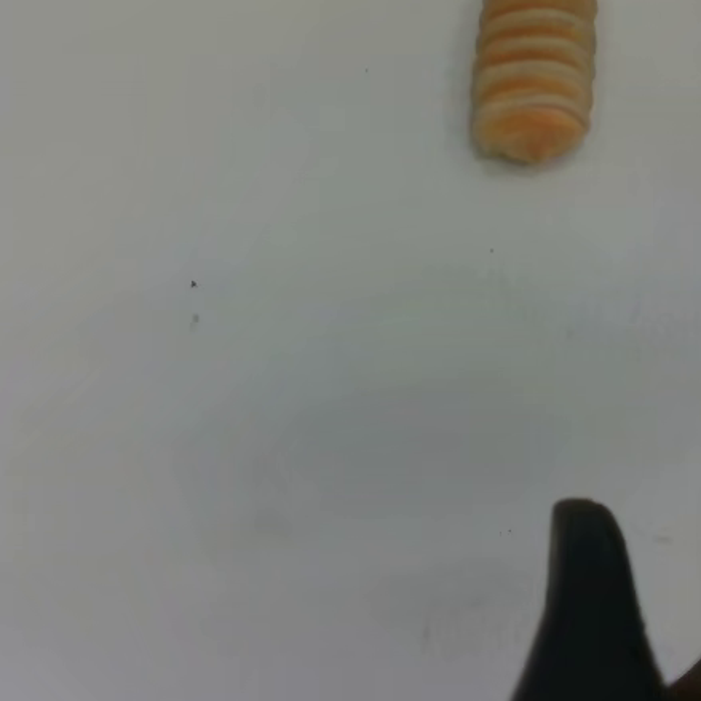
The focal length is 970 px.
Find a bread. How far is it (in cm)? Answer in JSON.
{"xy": [534, 72], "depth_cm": 50.6}
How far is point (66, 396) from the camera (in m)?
0.484
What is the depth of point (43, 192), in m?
0.540
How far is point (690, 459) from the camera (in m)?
0.453
